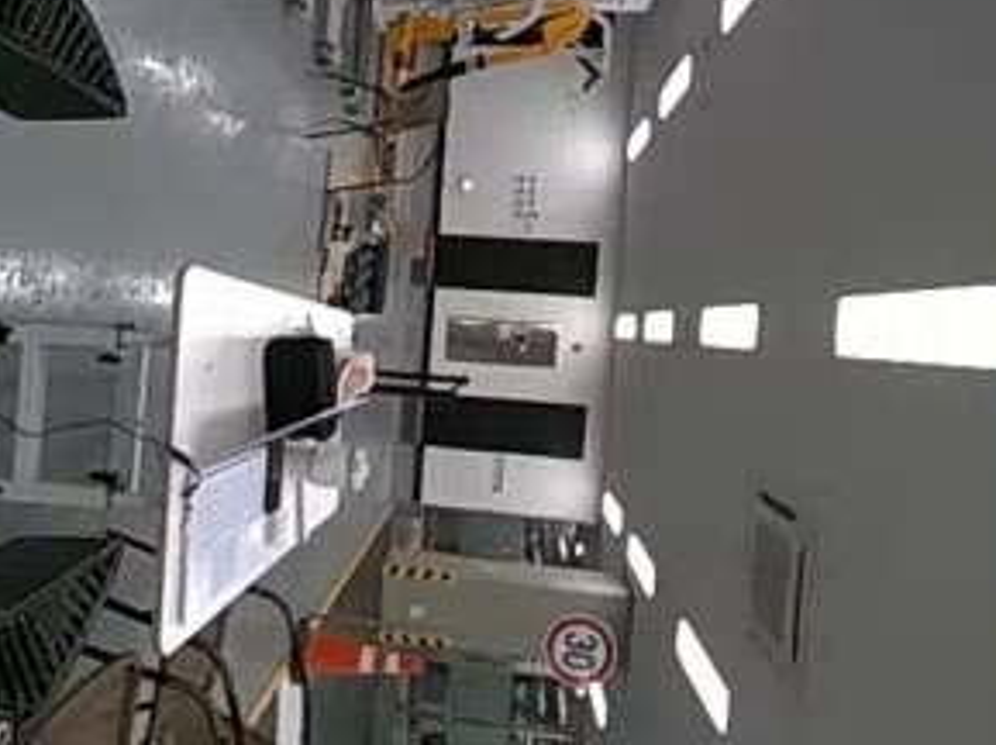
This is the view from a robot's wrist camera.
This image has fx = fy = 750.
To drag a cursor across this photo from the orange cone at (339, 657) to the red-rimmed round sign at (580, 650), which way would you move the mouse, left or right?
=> Right.
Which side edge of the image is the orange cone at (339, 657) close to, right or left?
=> Left.
